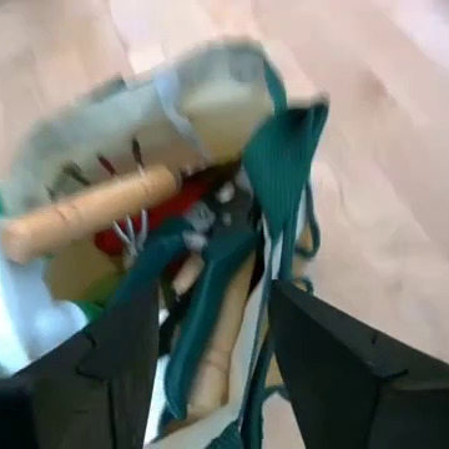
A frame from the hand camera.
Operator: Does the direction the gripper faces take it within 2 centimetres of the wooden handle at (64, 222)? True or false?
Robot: False.
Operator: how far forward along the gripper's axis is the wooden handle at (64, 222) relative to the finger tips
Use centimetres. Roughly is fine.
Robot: 5 centimetres more.
